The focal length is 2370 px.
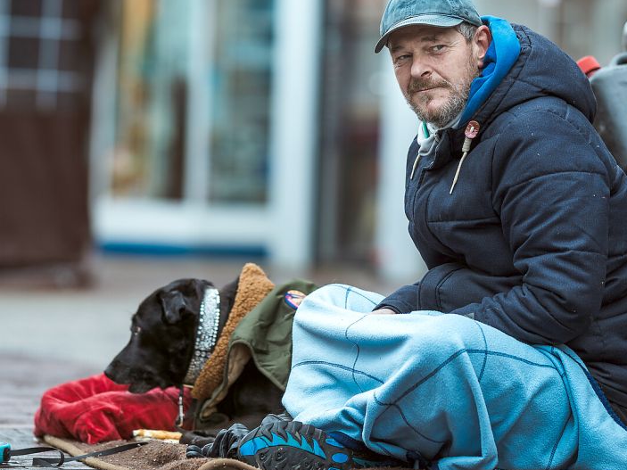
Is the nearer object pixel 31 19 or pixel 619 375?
pixel 619 375

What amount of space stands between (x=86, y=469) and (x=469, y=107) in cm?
161

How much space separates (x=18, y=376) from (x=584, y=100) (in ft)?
19.3

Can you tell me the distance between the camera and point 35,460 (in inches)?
265

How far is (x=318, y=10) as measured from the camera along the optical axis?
29.6 metres

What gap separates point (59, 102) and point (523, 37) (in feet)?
56.8

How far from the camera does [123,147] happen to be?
33.3m

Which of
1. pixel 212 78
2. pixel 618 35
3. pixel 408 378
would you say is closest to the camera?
pixel 408 378

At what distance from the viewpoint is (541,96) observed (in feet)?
19.2

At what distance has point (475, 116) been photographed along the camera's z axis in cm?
590

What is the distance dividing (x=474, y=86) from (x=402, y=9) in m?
0.26

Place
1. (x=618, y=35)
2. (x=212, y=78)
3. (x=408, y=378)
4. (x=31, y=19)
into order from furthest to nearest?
(x=212, y=78)
(x=31, y=19)
(x=618, y=35)
(x=408, y=378)

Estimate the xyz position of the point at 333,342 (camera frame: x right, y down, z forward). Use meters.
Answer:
(0.05, 0.28, 6.07)

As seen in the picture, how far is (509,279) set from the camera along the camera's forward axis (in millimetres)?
5865

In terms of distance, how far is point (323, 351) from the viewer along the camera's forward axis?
6125mm

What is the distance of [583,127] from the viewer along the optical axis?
5.73m

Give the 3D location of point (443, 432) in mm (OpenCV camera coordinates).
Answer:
(311, 471, 5671)

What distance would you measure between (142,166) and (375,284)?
30.6ft

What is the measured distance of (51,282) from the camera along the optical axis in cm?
2328

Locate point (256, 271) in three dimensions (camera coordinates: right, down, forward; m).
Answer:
(-0.19, 0.12, 7.74)

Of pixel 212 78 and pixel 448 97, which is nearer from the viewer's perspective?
pixel 448 97

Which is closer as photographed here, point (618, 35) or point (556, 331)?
point (556, 331)

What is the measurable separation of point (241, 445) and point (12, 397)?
4.10m
